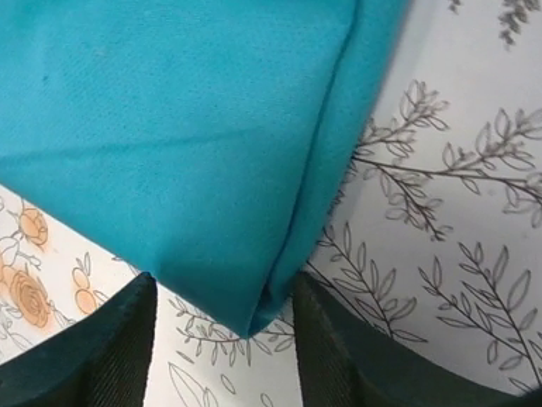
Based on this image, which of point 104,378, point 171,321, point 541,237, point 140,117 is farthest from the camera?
point 171,321

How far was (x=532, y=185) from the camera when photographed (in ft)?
0.38

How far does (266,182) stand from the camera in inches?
5.60

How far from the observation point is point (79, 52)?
166 mm

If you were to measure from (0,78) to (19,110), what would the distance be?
1.4cm

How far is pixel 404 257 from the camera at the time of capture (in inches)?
5.27

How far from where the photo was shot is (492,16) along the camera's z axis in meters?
0.11

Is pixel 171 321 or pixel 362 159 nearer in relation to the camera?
pixel 362 159

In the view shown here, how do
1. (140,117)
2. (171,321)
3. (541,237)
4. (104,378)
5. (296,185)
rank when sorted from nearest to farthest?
(104,378) < (541,237) < (296,185) < (140,117) < (171,321)

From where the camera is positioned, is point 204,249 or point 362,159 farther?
point 204,249

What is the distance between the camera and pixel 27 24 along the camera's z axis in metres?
0.17

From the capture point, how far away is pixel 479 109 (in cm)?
11.6

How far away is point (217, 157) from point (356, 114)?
40 mm

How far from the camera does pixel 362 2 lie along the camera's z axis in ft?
0.39

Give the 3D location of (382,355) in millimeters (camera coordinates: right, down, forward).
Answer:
(18, 25, 91)

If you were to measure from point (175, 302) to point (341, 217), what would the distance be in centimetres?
7.3

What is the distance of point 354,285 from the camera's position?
144mm

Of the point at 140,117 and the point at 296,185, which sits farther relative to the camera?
the point at 140,117

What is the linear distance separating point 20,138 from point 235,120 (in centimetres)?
9.3

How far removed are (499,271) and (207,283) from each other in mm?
76

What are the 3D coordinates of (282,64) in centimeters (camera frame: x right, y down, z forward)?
(0.2, -3.3, 13.2)

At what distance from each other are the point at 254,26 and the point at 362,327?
7.5 cm

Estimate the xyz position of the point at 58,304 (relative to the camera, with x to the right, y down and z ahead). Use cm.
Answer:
(-9.0, 4.3, 22.7)
